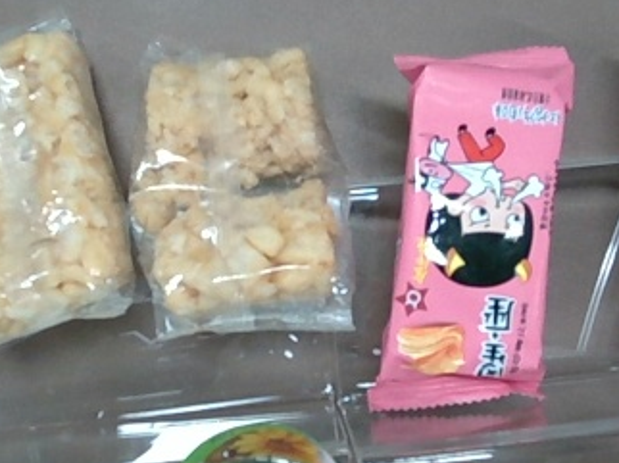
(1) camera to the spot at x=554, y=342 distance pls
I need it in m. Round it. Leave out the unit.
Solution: 0.29
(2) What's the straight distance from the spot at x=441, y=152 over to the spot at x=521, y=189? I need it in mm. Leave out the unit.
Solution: 28
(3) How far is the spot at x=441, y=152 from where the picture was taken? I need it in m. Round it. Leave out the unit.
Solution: 0.23
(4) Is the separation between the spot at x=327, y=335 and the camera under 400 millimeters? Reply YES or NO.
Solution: YES
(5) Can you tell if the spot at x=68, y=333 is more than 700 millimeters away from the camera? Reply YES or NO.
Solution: NO
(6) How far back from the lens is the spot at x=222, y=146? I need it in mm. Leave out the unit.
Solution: 258
